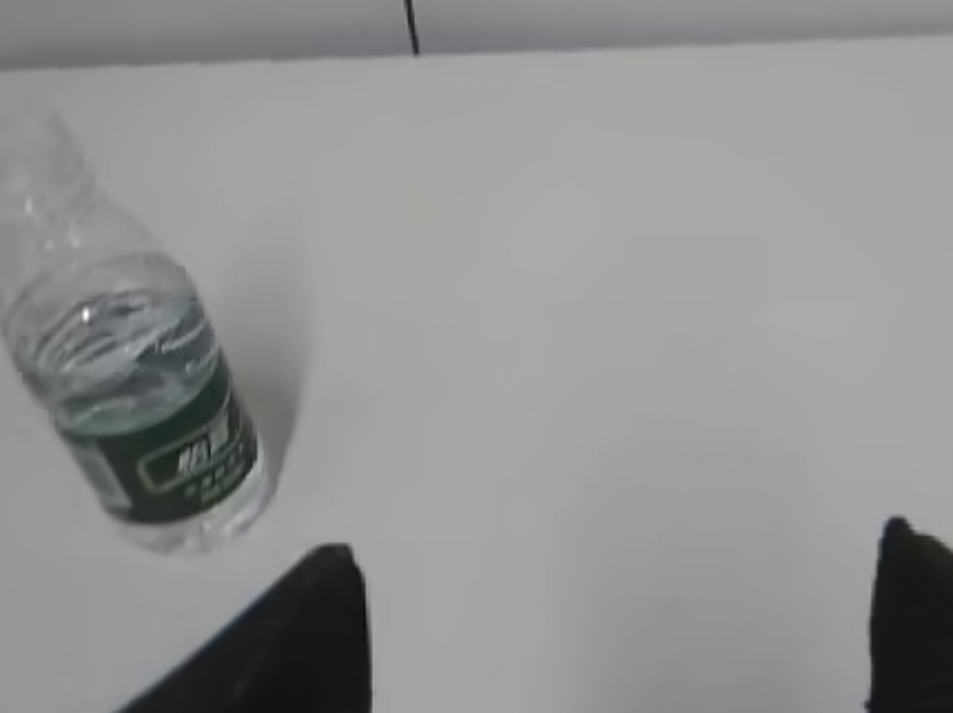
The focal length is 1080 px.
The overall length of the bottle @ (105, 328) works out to 0.170 metres.
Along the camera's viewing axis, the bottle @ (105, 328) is 0.343 metres out.
